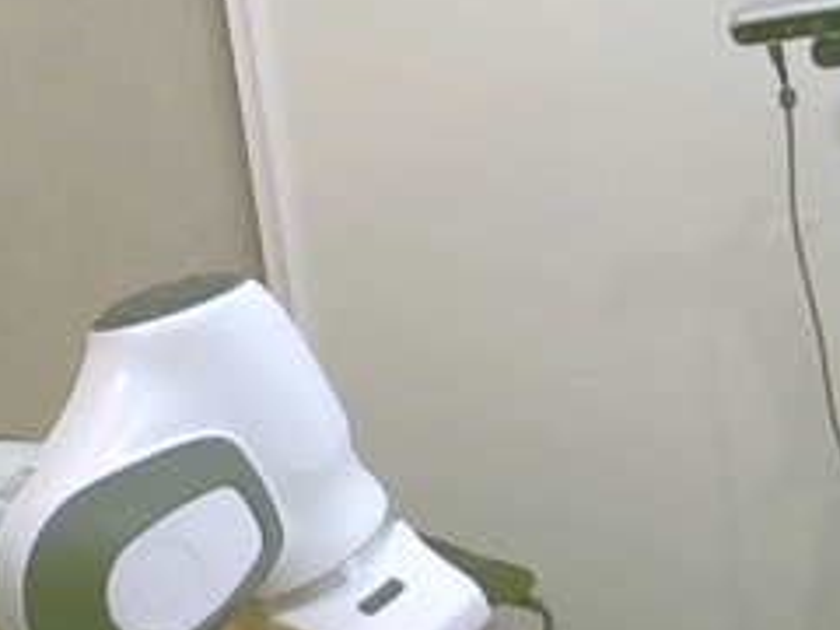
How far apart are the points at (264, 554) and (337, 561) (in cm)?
5.3
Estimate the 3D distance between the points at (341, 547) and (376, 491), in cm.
3.5
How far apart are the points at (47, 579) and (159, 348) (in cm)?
10.0
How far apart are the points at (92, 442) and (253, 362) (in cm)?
7.2
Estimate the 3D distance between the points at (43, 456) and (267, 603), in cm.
11.6
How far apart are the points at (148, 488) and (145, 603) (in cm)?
4.3
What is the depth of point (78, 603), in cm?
50.0
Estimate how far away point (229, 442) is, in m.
0.539
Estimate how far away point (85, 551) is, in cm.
49.9
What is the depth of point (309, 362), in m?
0.577
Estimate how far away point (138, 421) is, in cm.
53.1
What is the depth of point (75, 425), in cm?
53.5
